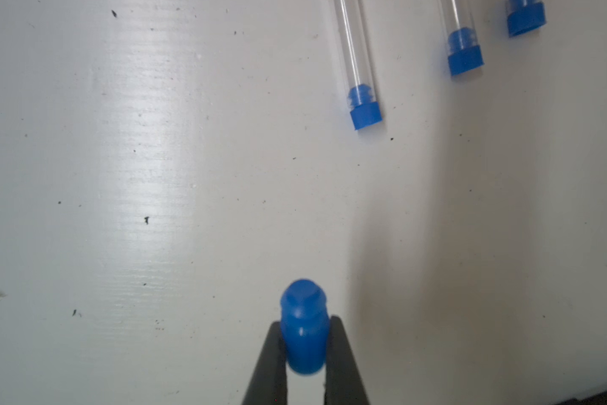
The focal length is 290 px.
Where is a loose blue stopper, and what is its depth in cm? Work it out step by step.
Position in the image: (303, 328)
Endpoints: (280, 327), (329, 327)
Span in pixels = 329 - 280 = 49 px
Actual span ≈ 1.5 cm
Distance = focal length · actual span / span in pixels = 290 · 1.5 / 49 = 8.9 cm
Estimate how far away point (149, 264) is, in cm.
16.5
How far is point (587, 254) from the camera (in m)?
0.186
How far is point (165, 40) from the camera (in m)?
0.150
